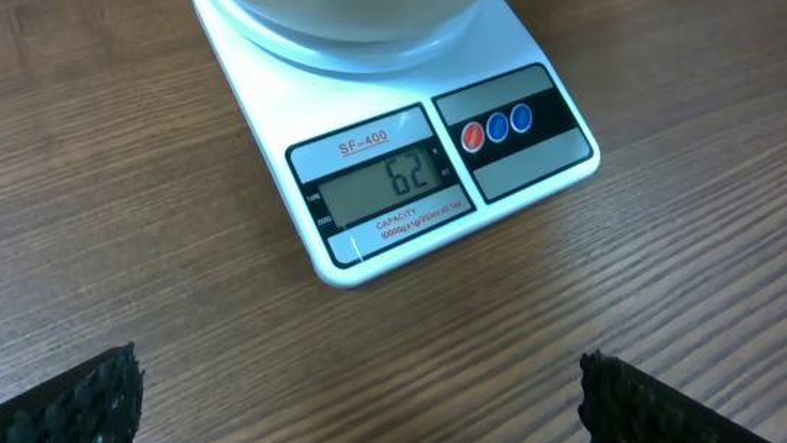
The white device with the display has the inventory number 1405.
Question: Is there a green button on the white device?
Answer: No, none of its buttons are green.

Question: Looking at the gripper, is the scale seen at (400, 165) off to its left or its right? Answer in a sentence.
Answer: Pretty sure it's right.

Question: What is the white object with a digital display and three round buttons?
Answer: It is a digital kitchen scale.

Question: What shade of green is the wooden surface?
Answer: It's brown, not green.

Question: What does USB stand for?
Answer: Universal Serial Bus

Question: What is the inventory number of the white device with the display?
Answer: 1405

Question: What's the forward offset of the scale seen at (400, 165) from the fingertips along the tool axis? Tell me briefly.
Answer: Looks like 12.3 centimetres.

